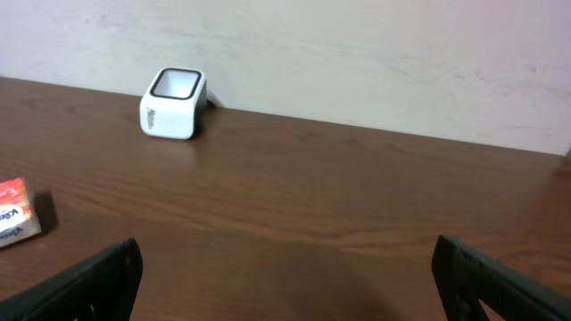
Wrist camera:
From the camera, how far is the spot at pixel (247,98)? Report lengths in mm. 604 mm
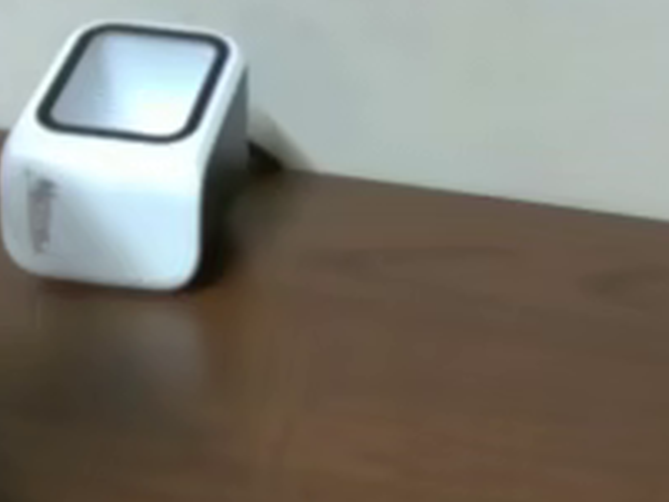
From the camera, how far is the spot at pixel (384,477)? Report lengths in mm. 387 mm
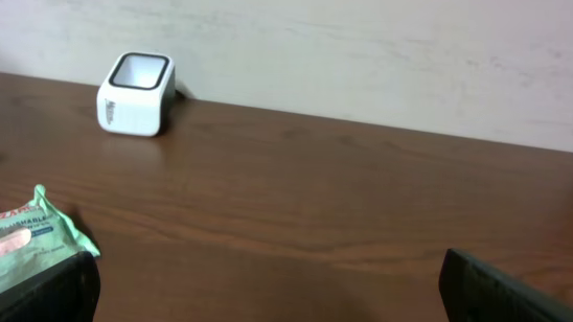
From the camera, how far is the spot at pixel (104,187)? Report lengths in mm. 366 mm
